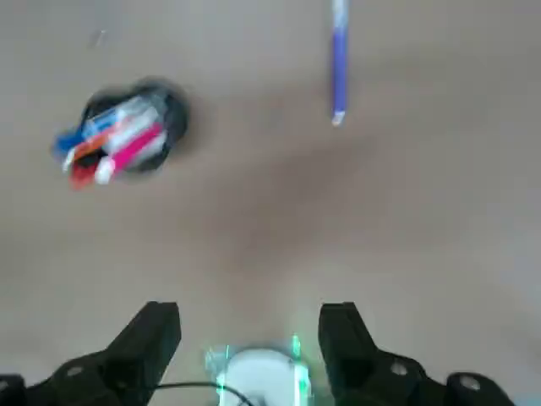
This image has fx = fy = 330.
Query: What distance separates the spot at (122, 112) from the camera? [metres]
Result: Roughly 0.343 m
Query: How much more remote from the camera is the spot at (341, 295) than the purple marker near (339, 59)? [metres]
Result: Roughly 0.183 m
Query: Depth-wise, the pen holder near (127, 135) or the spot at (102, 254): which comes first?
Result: The pen holder near (127, 135)
